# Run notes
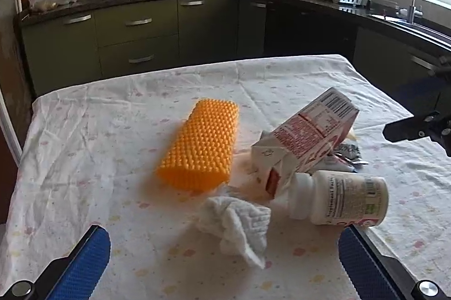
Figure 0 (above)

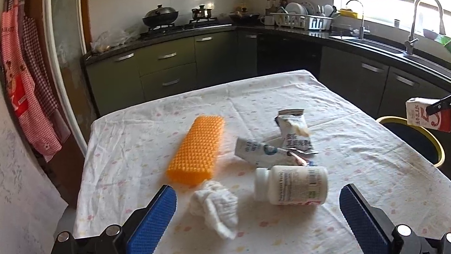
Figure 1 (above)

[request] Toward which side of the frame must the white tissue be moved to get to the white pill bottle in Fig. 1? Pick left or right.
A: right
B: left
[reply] A
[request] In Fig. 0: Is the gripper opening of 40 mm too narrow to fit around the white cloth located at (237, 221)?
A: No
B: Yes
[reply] B
